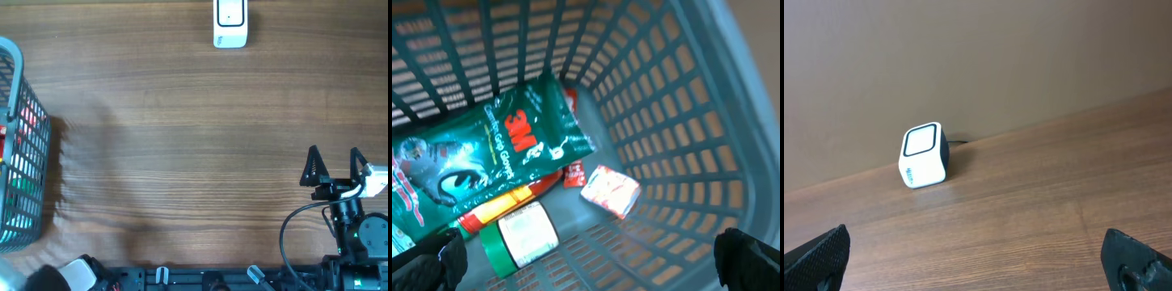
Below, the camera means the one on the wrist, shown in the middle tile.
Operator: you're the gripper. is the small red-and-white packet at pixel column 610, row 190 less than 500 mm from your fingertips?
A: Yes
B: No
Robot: A
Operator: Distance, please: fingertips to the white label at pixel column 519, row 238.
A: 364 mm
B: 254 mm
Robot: B
